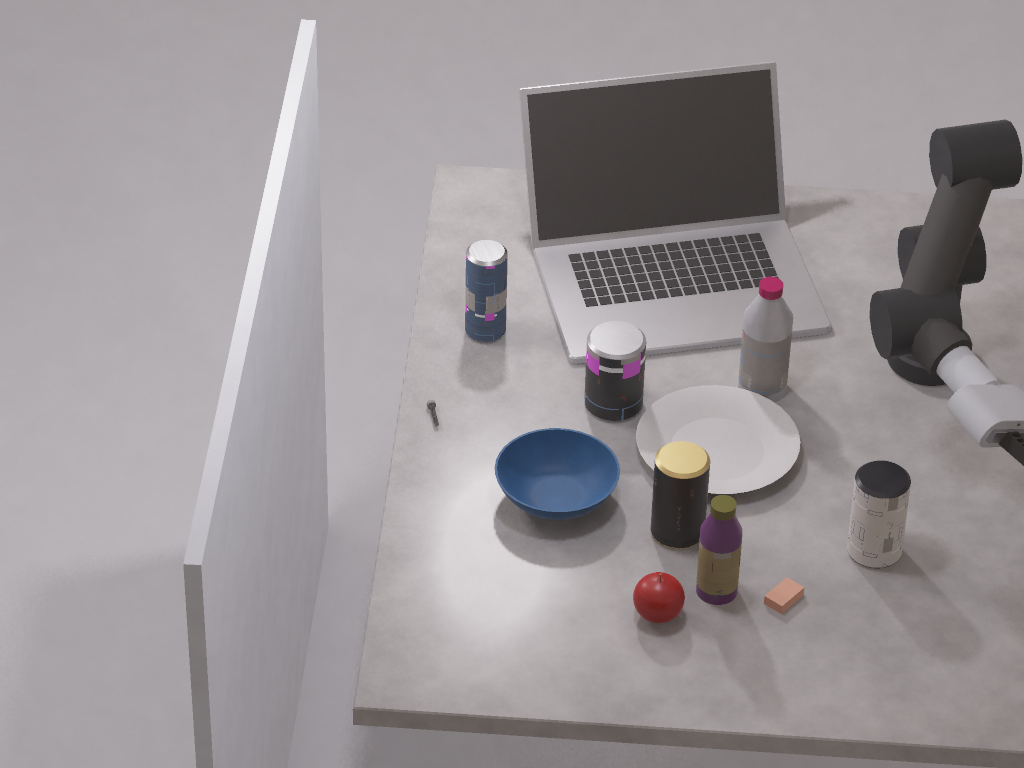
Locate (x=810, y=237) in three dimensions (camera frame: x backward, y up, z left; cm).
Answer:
(-447.3, 19.7, -40.2)

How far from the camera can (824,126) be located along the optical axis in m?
5.87

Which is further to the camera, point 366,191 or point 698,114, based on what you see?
point 366,191

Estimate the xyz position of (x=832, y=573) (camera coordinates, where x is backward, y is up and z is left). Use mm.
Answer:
(-3976, -227, -384)

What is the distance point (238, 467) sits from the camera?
392.3cm

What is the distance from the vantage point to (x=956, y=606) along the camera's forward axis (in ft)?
12.92

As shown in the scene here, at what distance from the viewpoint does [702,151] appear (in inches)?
174.84

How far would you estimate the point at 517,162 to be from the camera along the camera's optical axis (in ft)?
18.93

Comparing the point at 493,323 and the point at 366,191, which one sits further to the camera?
the point at 366,191

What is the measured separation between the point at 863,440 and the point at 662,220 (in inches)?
18.66

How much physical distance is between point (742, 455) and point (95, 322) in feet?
5.33

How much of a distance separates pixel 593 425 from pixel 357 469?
3.435ft

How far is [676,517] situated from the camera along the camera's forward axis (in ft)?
13.01

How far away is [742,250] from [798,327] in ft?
0.56

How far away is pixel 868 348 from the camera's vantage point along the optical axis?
169.19 inches

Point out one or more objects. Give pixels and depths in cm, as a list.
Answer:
- bottle (766, 342): 414.4 cm

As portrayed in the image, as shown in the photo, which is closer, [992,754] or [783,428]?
[992,754]

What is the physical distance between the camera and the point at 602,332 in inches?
162.98
